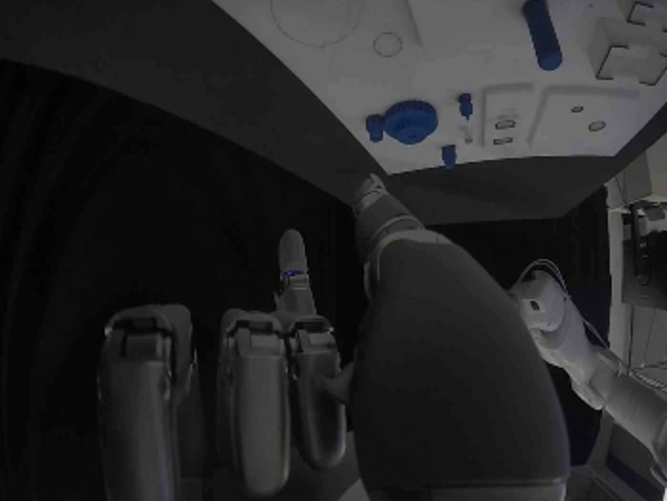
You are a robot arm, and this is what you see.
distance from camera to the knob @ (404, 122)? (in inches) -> ~9.7in
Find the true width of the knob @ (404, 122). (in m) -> ~0.041m
